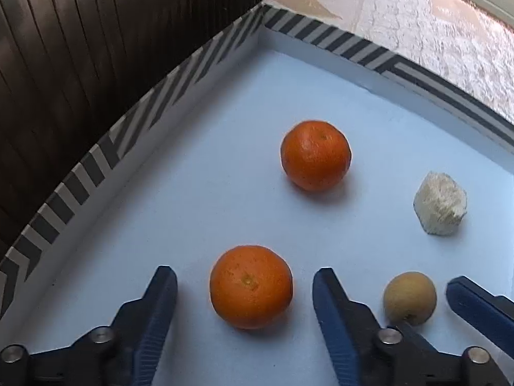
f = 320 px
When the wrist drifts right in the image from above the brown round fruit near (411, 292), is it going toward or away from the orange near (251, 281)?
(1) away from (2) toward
(1)
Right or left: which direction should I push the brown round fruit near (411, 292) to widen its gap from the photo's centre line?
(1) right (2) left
(1)
